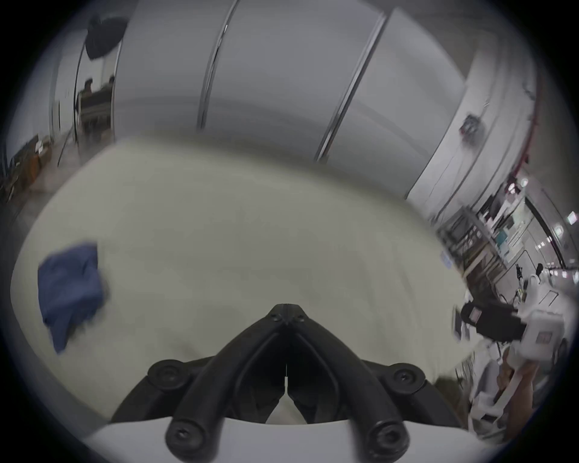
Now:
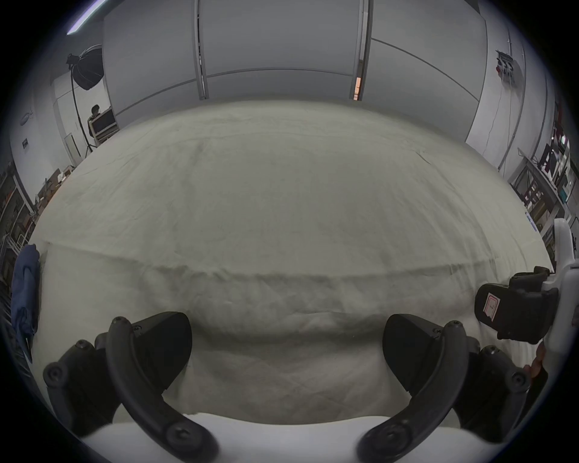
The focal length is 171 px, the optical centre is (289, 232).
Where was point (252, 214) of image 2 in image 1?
[271, 252]
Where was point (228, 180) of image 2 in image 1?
[258, 236]
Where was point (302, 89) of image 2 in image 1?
[279, 136]
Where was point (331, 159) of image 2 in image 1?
[295, 229]
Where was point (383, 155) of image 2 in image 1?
[319, 226]
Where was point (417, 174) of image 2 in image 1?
[332, 236]
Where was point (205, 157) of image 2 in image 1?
[243, 220]
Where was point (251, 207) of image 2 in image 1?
[270, 249]
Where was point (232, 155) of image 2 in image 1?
[256, 222]
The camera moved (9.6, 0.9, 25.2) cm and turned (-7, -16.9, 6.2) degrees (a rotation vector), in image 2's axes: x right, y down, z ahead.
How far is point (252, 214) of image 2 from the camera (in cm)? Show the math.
In image 1: (271, 252)
Lens distortion: small
Corrected for the turn = (271, 252) rotated by (7, 16.9, -6.2) degrees = (323, 230)
Parallax in x = 323 - 252 = 71 px
Pixels from centre = 323 - 289 = 34 px
Depth = (focal length * move right - pixels from centre * move ahead) / parallax = (171 * 9.6 - 34 * 25.2) / 71 = (1641.6 - 856.8) / 71 = 784.8 / 71 = 11.1 cm
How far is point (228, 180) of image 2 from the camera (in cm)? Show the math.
In image 1: (258, 236)
Lens distortion: small
Corrected for the turn = (258, 236) rotated by (7, 16.9, -6.2) degrees = (308, 216)
Parallax in x = 308 - 228 = 80 px
Pixels from centre = 308 - 289 = 19 px
Depth = (focal length * move right - pixels from centre * move ahead) / parallax = (171 * 9.6 - 19 * 25.2) / 80 = (1641.6 - 478.8) / 80 = 1162.8 / 80 = 14.5 cm
